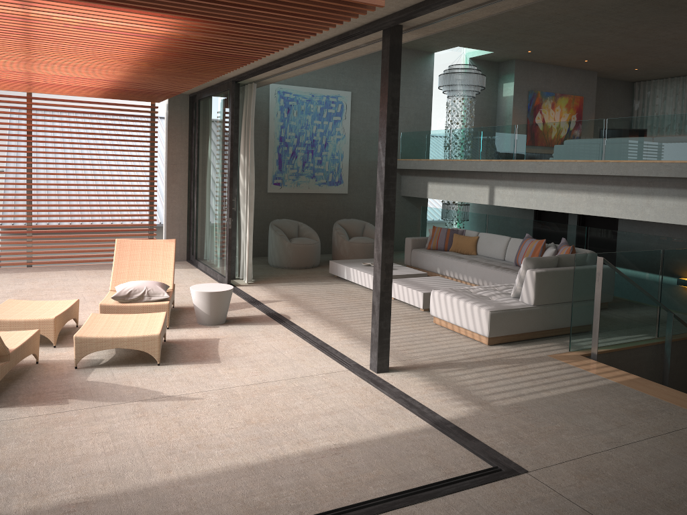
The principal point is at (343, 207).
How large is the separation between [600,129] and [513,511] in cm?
630

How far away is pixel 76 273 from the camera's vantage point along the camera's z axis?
9.13 m

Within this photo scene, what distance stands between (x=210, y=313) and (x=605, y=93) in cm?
1284

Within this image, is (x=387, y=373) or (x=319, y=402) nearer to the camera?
(x=319, y=402)

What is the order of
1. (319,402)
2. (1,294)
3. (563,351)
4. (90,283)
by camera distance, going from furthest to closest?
(90,283), (1,294), (563,351), (319,402)

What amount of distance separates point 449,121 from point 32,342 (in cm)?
1019

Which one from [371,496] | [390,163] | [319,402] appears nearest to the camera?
[371,496]

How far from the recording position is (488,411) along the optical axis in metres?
4.36

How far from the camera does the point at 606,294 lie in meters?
6.09

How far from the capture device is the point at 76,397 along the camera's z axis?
440 centimetres

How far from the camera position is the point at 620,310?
6.22m

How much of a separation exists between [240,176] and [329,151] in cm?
327

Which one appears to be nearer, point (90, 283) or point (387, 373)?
point (387, 373)

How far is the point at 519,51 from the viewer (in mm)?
12349

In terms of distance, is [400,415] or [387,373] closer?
[400,415]

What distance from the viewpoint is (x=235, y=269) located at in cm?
923

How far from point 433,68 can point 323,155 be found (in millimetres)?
3241

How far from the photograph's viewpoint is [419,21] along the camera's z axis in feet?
15.7

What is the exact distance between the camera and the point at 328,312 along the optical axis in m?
7.14

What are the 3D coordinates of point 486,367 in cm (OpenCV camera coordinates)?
(129, 144, 535)

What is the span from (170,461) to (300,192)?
8259mm

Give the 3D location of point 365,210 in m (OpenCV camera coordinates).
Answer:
(0.45, 0.07, 12.31)

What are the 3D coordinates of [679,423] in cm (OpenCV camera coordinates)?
(242, 155, 426)
